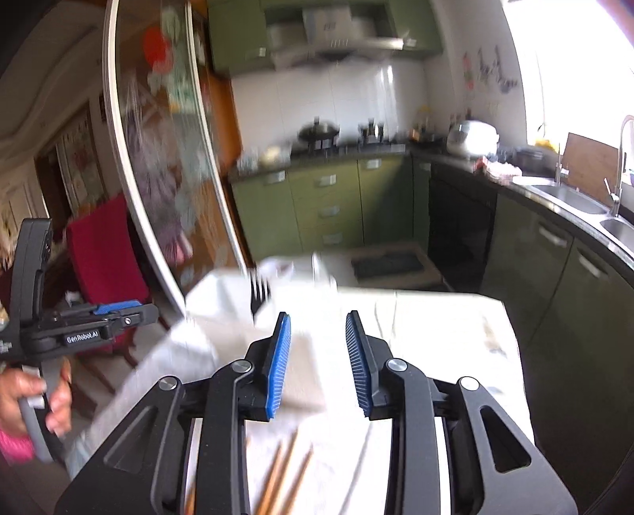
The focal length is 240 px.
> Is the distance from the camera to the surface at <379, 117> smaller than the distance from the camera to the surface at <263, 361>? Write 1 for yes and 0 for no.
0
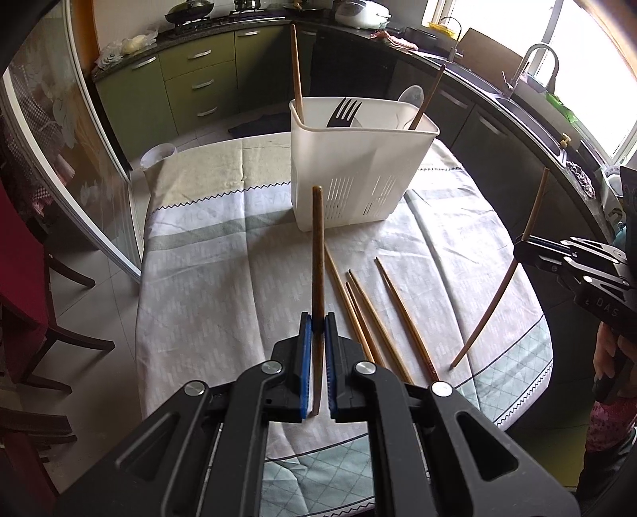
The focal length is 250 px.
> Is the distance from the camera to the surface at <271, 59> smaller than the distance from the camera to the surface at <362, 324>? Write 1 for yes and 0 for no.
0
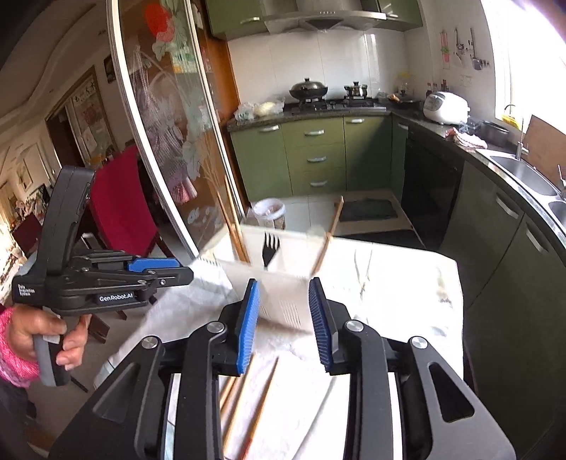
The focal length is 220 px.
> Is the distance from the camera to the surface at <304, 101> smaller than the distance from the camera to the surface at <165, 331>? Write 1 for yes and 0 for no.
0
